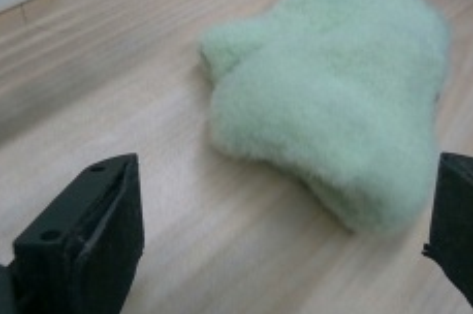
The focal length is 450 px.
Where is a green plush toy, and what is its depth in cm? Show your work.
Location: (325, 69)
Endpoints: (237, 23), (434, 141)
Apparent span = √((434 - 237)² + (141 - 23)²) = 230 px
Real span ≈ 7.5 cm
Distance from the camera = focal length × real span / apparent span = 450 × 7.5 / 230 = 14.7 cm
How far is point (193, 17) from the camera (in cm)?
16.5
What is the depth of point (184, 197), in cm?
12.7
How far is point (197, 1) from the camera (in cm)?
17.1
